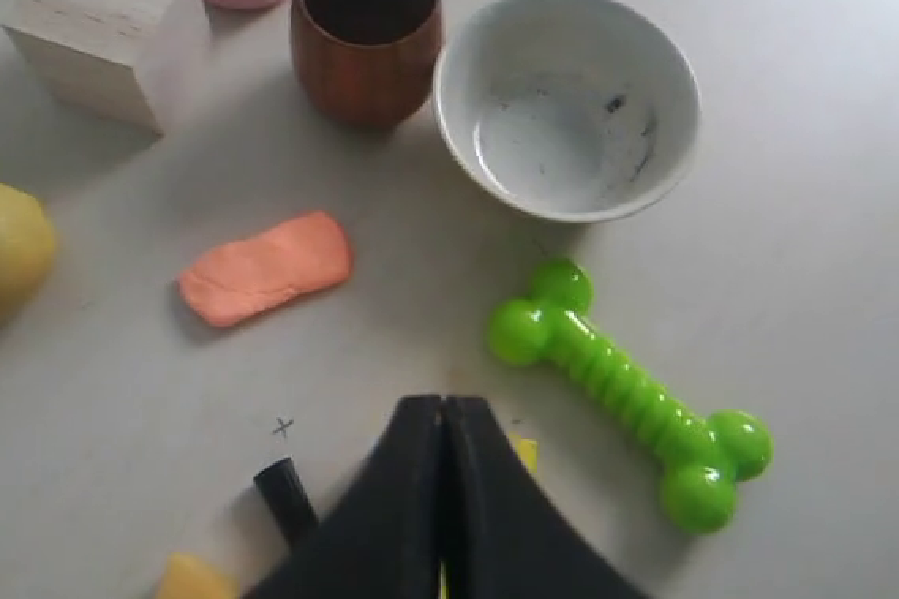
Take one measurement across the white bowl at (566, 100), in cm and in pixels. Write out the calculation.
Physical size ≈ 12.5 cm
Edges: (434, 72), (693, 137)
Apparent size = √((693 − 434)² + (137 − 72)²) = 267 px
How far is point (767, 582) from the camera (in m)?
0.346
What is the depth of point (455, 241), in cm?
38.8
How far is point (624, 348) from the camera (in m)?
0.377
